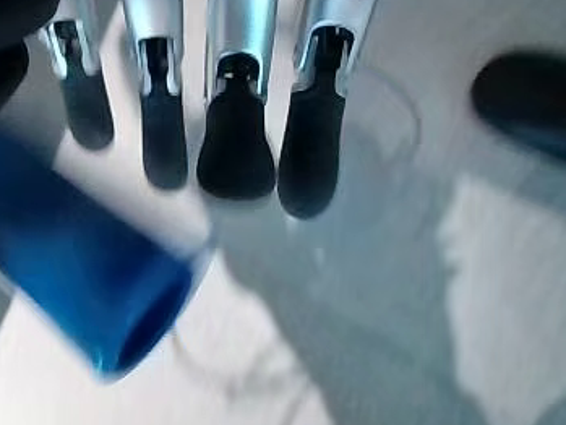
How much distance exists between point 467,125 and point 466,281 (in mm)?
149

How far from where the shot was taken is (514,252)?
53.5 centimetres

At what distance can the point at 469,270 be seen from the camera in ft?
1.782

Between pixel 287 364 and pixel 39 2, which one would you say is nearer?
pixel 39 2

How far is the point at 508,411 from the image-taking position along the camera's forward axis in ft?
1.819

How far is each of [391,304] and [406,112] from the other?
193mm

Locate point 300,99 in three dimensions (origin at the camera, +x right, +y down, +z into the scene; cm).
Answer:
(0.4, -2.9, 13.2)

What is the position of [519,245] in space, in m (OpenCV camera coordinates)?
(0.213, 0.030, 0.534)

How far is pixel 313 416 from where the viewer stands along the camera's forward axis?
58.7cm

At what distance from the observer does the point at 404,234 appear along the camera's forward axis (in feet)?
1.799

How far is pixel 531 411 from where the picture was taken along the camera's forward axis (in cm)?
55.1

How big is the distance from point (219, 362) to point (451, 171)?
319mm

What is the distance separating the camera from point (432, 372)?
564 mm

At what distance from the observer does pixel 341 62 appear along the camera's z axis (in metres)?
0.136

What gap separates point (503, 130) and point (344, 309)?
22.7 cm
